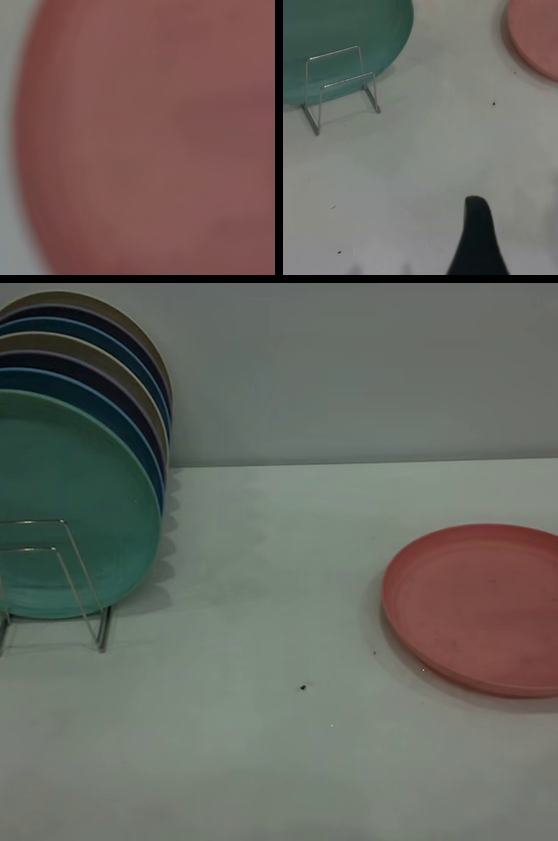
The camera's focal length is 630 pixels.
Query: In three-dimensional space, how far apart are the spot at pixel (82, 244) and the pink plate near (232, 134) (meters)?
Result: Approx. 0.091 m.
Query: Range to the pink plate near (232, 134) (meters)?
Result: Approx. 0.255 m.
Query: The spot at pixel (82, 244) is it farther from camera than the spot at pixel (259, 15)?
Result: Yes.
